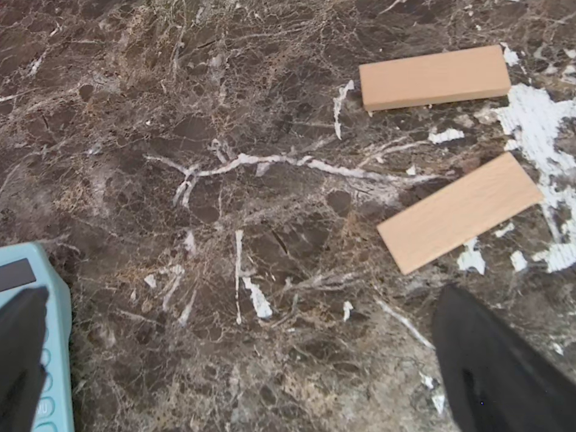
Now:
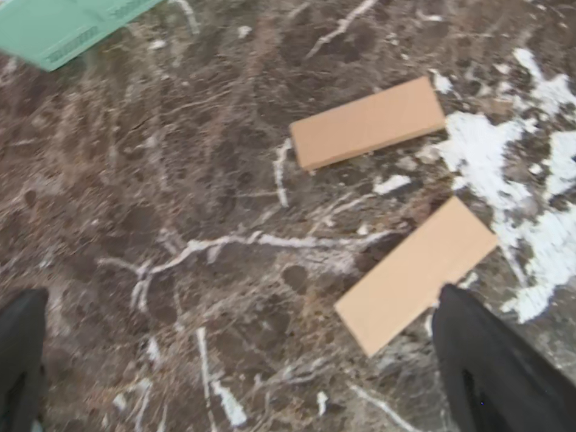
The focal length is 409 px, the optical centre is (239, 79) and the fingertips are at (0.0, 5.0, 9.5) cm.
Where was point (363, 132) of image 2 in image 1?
[430, 84]
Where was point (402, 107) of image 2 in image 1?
[472, 68]
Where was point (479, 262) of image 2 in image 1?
[518, 215]
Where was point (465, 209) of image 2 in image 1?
[517, 167]
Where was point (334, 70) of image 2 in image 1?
[407, 28]
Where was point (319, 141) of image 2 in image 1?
[385, 85]
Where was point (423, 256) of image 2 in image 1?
[464, 202]
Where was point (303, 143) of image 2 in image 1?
[368, 84]
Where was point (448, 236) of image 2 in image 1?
[496, 185]
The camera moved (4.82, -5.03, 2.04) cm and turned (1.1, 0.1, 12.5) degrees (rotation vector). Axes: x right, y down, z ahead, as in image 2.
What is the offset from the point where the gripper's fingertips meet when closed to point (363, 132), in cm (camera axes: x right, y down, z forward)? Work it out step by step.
Match in image 1: (430, 84)
Lens distortion: small
Corrected for the turn = (430, 84) rotated by (-1.1, -0.1, -12.5) degrees = (426, 50)
Parallax in y = 50 − 132 = -82 px
Pixels from centre = 50 − 79 = -29 px
Depth = (focal length × move down − pixels from centre × move ahead) / parallax = (409 × (-5.03) − (-29) × 2.04) / (-82) = (-2057.27 − (-59.16)) / (-82) = -1998.11 / (-82) = 24.4 cm
Right of the camera ≈ 7.4 cm
Down from the camera ≈ 3.0 cm
From the fingertips = (right, down, depth) − fingertips = (7.4, 3.0, 24.4) − (0.0, 5.0, 9.5) = (7.4, -2.0, 14.9) cm
Between the fingers? no
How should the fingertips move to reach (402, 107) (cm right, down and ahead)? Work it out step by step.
Match in image 1: (472, 68)
Lens distortion: small
Corrected for the turn = (472, 68) rotated by (-1.1, -0.1, -12.5) degrees = (464, 26)
Parallax in y = 26 − 107 = -81 px
Pixels from centre = 26 − 79 = -53 px
Depth = (focal length × move down − pixels from centre × move ahead) / parallax = (409 × (-5.03) − (-53) × 2.04) / (-81) = (-2057.27 − (-108.12)) / (-81) = -1949.15 / (-81) = 24.1 cm
Right of the camera = (x − centre x) × depth / focal length = (402 − 239) × 24.1 / 409 = 9.6 cm
Down from the camera = (y − centre y) × depth / focal length = (107 − 79) × 24.1 / 409 = 1.6 cm
From the fingertips = (right, down, depth) − fingertips = (9.6, 1.6, 24.1) − (0.0, 5.0, 9.5) = (9.6, -3.4, 14.6) cm
Between the fingers? no
